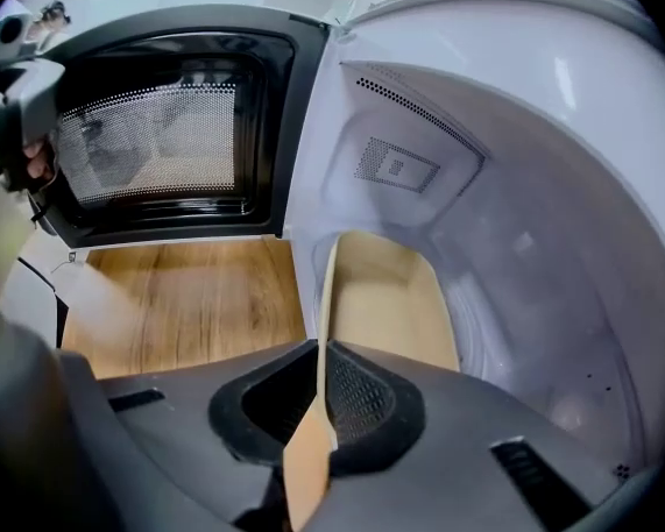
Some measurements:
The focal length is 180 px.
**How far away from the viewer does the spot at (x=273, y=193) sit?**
In this image, the depth of the spot at (x=273, y=193) is roughly 167 millimeters.

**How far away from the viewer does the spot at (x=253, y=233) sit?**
In this image, the depth of the spot at (x=253, y=233) is roughly 200 millimeters.

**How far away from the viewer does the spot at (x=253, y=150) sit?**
In this image, the depth of the spot at (x=253, y=150) is roughly 129 millimeters.

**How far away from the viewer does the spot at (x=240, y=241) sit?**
In this image, the depth of the spot at (x=240, y=241) is roughly 205 millimeters.

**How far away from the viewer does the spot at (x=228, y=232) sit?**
In this image, the depth of the spot at (x=228, y=232) is roughly 185 millimeters.

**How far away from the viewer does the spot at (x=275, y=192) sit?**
In this image, the depth of the spot at (x=275, y=192) is roughly 166 millimeters.

